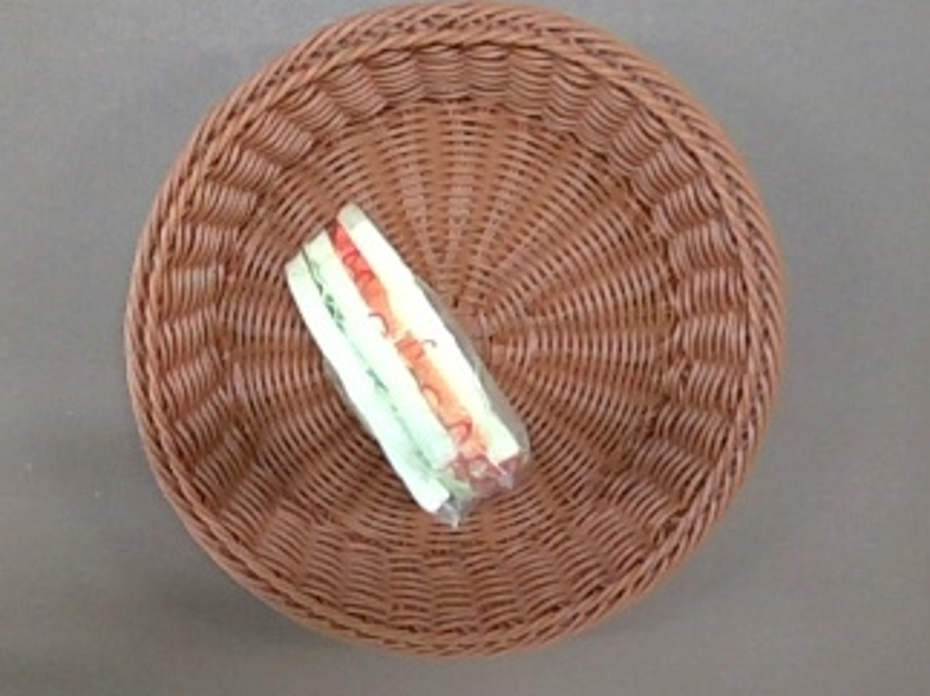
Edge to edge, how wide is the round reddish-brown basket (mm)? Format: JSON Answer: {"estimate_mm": 290}
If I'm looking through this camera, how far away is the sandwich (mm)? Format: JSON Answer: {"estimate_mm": 458}
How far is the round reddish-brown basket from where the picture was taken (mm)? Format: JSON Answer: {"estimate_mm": 504}
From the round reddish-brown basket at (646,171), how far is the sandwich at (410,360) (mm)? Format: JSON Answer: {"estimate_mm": 150}
